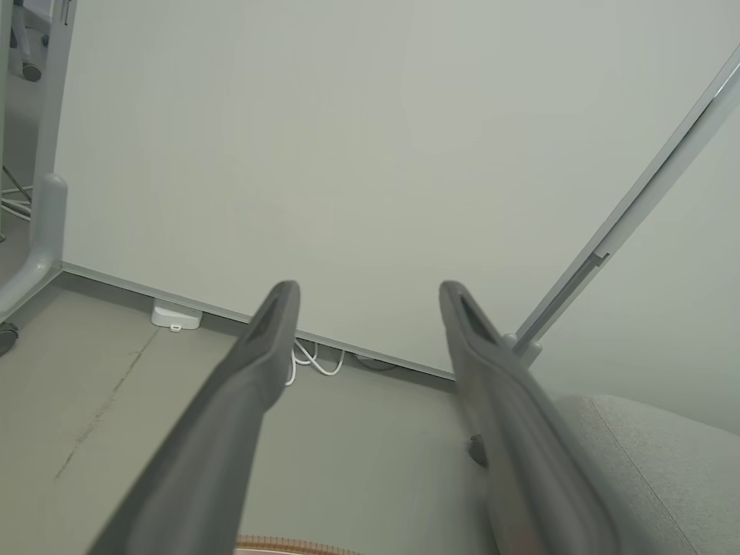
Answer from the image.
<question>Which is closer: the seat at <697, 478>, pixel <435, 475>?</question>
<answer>the seat at <697, 478></answer>
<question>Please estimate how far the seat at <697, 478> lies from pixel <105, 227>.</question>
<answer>~0.997m</answer>
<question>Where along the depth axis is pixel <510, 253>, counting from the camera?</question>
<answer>~0.767m</answer>
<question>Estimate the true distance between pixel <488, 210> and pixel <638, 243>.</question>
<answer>~0.361m</answer>
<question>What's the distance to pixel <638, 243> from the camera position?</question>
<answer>~0.778m</answer>
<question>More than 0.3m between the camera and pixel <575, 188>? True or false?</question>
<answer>true</answer>
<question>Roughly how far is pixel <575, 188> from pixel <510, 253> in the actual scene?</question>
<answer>~0.173m</answer>
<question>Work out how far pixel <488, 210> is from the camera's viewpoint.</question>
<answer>~0.712m</answer>
